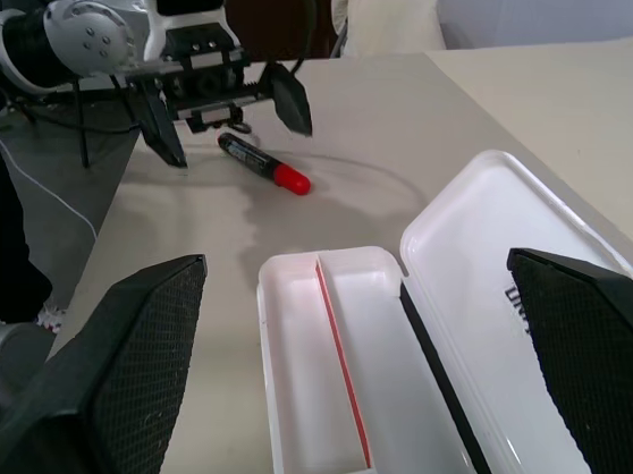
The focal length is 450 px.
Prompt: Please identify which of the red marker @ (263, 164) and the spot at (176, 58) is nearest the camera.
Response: spot at (176, 58)

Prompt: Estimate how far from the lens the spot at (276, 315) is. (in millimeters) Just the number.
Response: 281

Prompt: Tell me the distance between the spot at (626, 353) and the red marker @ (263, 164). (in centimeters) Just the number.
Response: 35.0

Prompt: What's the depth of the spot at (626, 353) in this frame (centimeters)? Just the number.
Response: 6.5

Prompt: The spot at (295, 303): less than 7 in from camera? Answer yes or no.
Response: no

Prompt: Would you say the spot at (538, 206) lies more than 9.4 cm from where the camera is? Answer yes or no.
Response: yes

